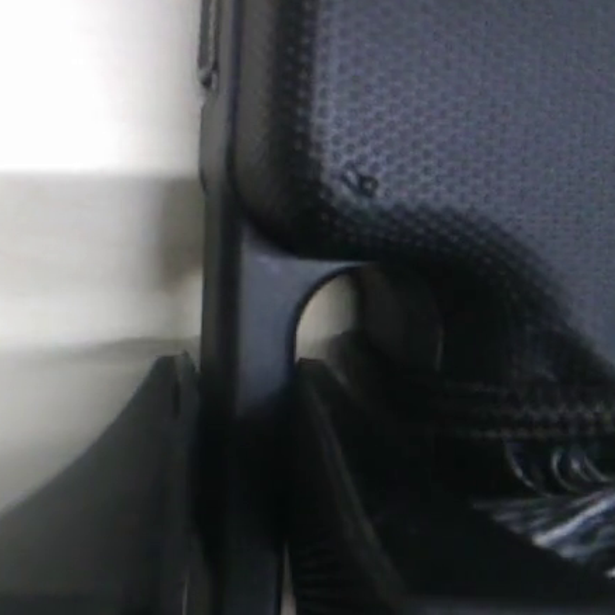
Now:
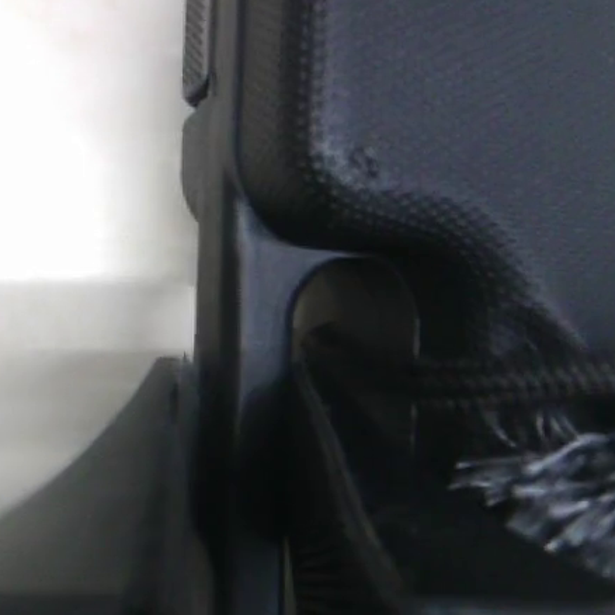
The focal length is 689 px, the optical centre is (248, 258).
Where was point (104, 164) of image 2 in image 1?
[98, 0]
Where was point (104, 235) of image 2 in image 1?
[100, 94]
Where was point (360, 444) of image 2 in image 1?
on the gripper
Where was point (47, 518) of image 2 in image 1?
on the gripper
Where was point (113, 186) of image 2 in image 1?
[109, 29]
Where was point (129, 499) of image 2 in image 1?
on the gripper
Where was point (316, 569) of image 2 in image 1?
on the gripper
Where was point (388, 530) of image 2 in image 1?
on the gripper
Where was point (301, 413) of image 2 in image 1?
on the gripper
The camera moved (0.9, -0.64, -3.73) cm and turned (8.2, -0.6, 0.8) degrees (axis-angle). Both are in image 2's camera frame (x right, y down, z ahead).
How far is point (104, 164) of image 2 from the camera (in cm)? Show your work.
Same point in image 1: (98, 0)
Lens distortion: small
Corrected for the turn = (98, 0) rotated by (-8.2, 0.6, -0.8) degrees = (109, 110)
Parallax in y = 110 - 164 = -54 px
Pixels from centre = 110 - 258 = -148 px
Depth = (focal length · move down - pixels from centre · move ahead) / parallax = (689 · (-0.64) - (-148) · (-3.73)) / (-54) = (-440.96 - 552.04) / (-54) = -993 / (-54) = 18.4 cm
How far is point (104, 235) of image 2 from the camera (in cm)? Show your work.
Same point in image 1: (100, 94)
Lens distortion: small
Corrected for the turn = (100, 94) rotated by (-8.2, 0.6, -0.8) degrees = (109, 198)
Parallax in y = 198 - 235 = -37 px
Pixels from centre = 198 - 258 = -60 px
Depth = (focal length · move down - pixels from centre · move ahead) / parallax = (689 · (-0.64) - (-60) · (-3.73)) / (-37) = (-440.96 - 223.8) / (-37) = -664.76 / (-37) = 18.0 cm
